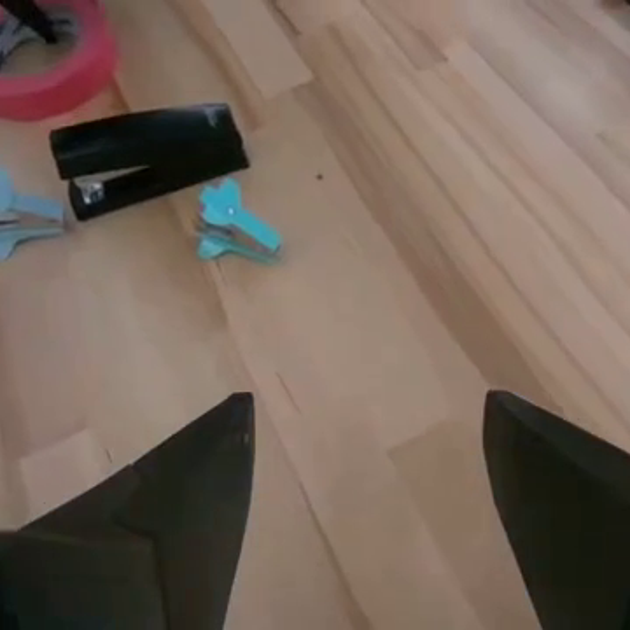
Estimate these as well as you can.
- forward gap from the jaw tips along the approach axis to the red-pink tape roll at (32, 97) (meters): 0.333
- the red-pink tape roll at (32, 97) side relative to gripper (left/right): left
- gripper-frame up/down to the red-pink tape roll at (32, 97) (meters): up by 0.062
